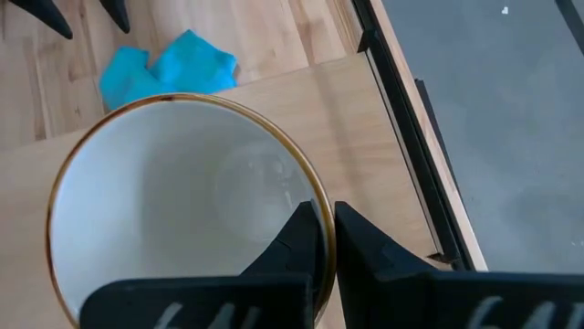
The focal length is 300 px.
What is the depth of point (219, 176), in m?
0.138
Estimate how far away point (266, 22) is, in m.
0.452
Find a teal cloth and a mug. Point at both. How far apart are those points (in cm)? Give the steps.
Teal cloth: pixel (193, 68), depth: about 42.1 cm
Mug: pixel (185, 181), depth: about 13.6 cm
Offset across the image: about 17.4 cm
Depth offset = 42.1 - 13.6 = 28.5 cm
Total distance = sqrt(offset across the image^2 + depth offset^2) = sqrt(17.4^2 + 28.5^2) = 33.4 cm
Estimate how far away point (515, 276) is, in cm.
3.6
